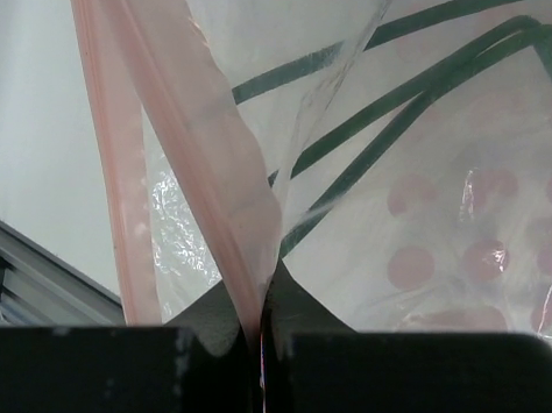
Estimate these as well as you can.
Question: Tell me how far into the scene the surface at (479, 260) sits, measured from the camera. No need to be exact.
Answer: 30 centimeters

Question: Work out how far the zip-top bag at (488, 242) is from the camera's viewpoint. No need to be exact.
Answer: 30 centimeters

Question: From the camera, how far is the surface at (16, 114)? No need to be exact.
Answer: 41 centimeters

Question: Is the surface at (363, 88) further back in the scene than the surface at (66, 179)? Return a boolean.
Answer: false

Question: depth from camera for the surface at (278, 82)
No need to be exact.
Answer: 33 centimeters

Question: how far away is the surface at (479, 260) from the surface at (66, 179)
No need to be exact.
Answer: 35 centimeters

